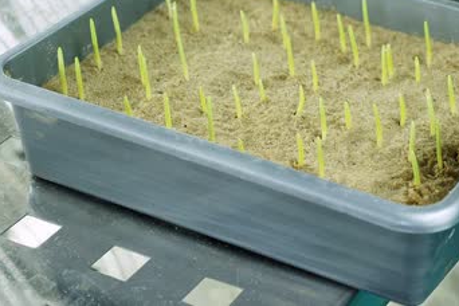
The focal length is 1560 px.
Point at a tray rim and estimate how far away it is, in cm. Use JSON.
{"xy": [234, 157], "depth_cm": 91.5}
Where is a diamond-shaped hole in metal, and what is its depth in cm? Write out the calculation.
Pixel: (31, 231)
Edge pixels: (3, 234), (61, 227)
Span in pixels = √((61 - 3)² + (234 - 227)²) = 58 px
Physical span ≈ 3.6 cm
Distance from the camera = focal length × physical span / span in pixels = 1560 × 3.6 / 58 = 96.8 cm
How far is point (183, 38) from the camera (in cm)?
111.6
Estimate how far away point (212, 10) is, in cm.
115.2
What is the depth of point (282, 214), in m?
0.925
